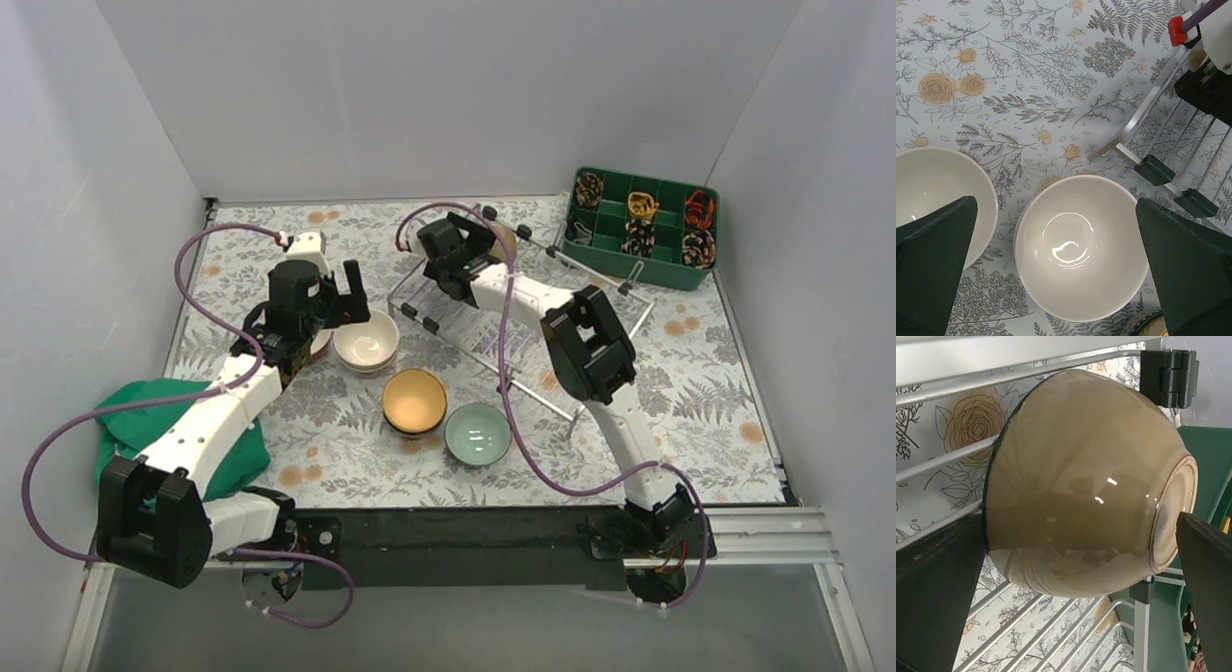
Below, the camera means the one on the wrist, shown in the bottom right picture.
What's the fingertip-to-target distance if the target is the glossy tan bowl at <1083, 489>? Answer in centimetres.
About 3.1 cm.
